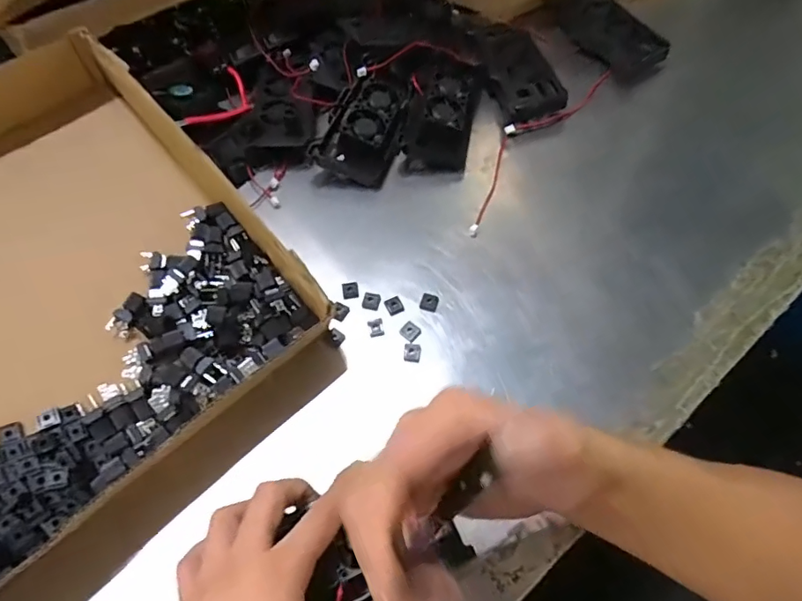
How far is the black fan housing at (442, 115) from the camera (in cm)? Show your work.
Opposite edges: (448, 59), (430, 172)
Physical size ~ 11.4 cm
Apparent size = sqrt((448 - 430)**2 + (172 - 59)**2) = 114 px
Focal length ~ 500 px
Depth = focal length * physical size / apparent size = 500 * 11.4 / 114 = 50.0 cm
